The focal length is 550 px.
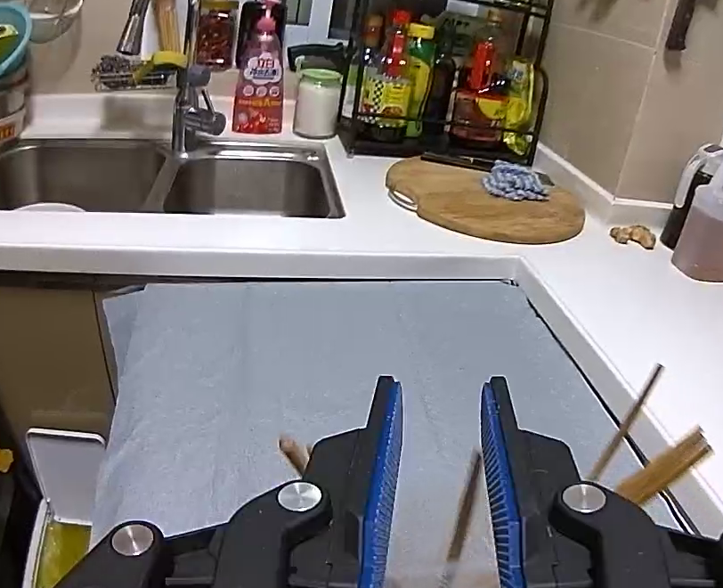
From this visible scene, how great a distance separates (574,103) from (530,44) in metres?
0.230

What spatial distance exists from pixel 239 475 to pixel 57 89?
101.4cm

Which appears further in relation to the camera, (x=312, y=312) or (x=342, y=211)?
(x=342, y=211)

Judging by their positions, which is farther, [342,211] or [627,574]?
[342,211]

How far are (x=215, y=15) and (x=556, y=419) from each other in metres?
1.011

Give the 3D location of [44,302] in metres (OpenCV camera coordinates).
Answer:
(-0.443, 0.019, 0.668)

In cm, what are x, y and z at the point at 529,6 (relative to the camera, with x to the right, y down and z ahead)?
(34.0, -60.6, 100.0)

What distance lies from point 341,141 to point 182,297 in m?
0.580

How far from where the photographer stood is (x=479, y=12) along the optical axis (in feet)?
3.454

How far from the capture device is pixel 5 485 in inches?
28.34

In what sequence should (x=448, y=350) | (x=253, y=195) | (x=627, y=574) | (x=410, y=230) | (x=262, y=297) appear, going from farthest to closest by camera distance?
(x=253, y=195)
(x=410, y=230)
(x=262, y=297)
(x=448, y=350)
(x=627, y=574)

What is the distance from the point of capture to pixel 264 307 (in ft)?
2.166

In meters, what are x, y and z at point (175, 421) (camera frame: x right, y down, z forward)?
(-0.178, 0.121, 0.490)

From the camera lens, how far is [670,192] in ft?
2.824

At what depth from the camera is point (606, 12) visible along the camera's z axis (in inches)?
32.85

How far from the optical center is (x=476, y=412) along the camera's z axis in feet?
1.773

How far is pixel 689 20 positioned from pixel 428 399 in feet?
2.365

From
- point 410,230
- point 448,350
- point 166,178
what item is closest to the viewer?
point 448,350

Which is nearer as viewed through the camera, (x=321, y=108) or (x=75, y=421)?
(x=75, y=421)

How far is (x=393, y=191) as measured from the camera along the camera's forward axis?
0.895m

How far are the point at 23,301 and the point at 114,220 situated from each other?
0.178 metres

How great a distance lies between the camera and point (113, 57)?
919mm

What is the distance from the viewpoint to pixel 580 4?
912 millimetres
